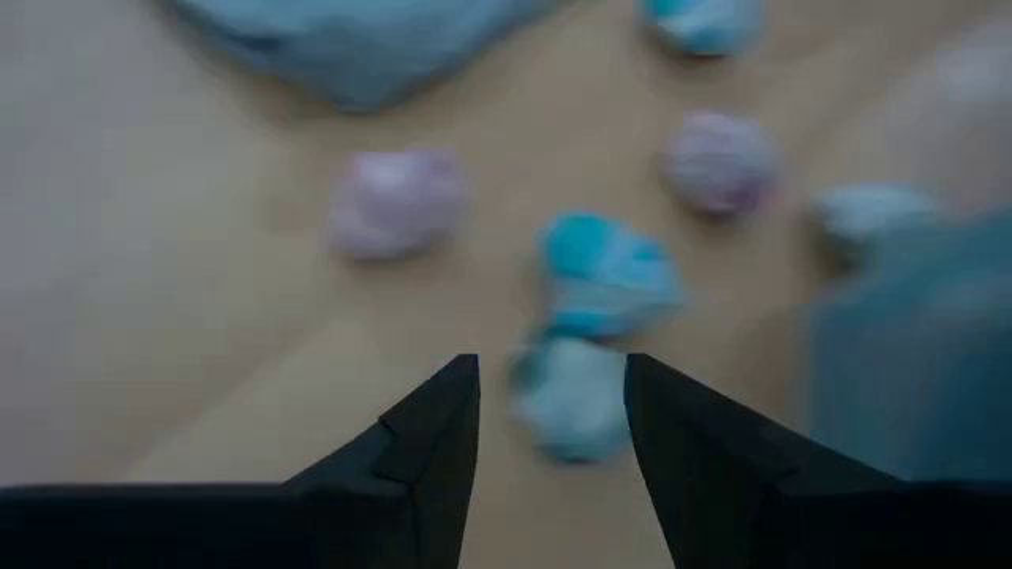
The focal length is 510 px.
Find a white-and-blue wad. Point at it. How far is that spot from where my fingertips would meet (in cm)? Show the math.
Where the fingertips would meet: at (557, 378), depth ≈ 11.0 cm
White-and-blue wad: at (573, 395), depth ≈ 18.4 cm
Forward = object depth − fingertip depth = 18.4 − 11.0 = 7.4 cm
Right of the fingertips ≈ 1.3 cm
Down from the fingertips ≈ 1.9 cm
Total distance = √(forward² + right² + down²) = √(7.4² + 1.3² + 1.9²) = 7.7 cm
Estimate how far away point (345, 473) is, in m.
0.06
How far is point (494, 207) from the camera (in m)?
0.24
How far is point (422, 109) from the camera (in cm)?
25.4
